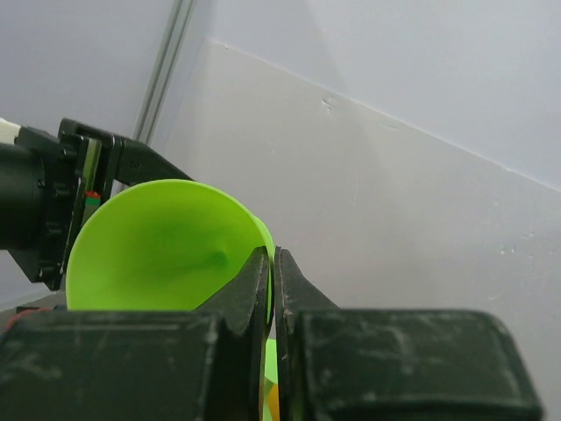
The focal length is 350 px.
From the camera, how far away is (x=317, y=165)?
26.19 inches

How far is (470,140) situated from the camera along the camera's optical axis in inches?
22.40

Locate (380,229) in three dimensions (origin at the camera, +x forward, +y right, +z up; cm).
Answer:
(63.5, 19.4, -2.7)

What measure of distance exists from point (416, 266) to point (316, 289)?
1.911ft

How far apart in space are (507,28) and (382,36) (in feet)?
0.618

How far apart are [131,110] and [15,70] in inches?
9.43

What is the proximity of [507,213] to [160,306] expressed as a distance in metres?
0.590

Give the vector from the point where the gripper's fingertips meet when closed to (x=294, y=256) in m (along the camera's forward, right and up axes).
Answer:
(0.554, 0.040, -0.068)

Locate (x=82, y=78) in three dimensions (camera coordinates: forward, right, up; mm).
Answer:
(609, -345, 243)

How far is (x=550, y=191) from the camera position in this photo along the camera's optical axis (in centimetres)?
53.5

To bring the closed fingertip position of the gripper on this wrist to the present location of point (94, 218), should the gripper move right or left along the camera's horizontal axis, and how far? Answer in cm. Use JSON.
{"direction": "left", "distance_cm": 7.1}

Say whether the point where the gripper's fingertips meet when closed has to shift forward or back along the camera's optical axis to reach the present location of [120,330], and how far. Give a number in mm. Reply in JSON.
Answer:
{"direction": "back", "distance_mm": 116}

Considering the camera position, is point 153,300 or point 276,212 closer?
point 153,300

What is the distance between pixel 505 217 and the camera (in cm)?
56.2

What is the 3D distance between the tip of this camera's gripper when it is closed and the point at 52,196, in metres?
0.117

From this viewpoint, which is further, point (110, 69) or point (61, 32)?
point (110, 69)

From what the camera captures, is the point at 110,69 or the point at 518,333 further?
the point at 110,69

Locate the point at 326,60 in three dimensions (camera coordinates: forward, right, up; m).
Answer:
(0.638, 0.095, 0.287)

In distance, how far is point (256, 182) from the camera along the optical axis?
0.715 metres

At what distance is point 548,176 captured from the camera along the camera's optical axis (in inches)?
21.05

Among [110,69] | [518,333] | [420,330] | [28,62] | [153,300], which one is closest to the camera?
[420,330]

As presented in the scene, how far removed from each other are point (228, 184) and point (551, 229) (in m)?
0.581

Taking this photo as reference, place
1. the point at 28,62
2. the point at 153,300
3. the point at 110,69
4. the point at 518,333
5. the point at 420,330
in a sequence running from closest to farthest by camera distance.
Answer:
1. the point at 420,330
2. the point at 153,300
3. the point at 28,62
4. the point at 518,333
5. the point at 110,69

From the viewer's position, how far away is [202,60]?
729 mm

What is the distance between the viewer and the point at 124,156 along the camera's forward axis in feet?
0.579

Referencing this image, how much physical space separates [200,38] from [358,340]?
0.809 metres

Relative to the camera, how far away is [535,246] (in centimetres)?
55.0
